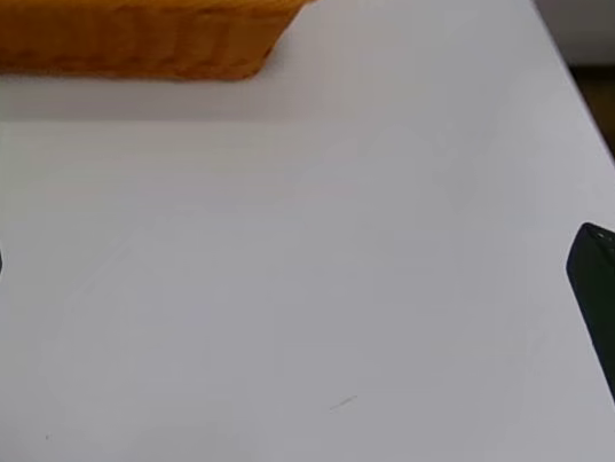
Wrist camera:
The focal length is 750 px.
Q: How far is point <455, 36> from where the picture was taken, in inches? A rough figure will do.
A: Estimated at 23 inches.
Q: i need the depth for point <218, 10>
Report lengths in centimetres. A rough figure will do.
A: Close to 44 centimetres.
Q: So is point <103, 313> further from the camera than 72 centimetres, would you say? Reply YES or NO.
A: NO
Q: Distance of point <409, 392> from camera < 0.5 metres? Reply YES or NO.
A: YES
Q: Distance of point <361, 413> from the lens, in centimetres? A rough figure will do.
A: 36 centimetres, roughly.
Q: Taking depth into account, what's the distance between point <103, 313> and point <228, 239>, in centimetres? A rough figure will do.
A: 9 centimetres
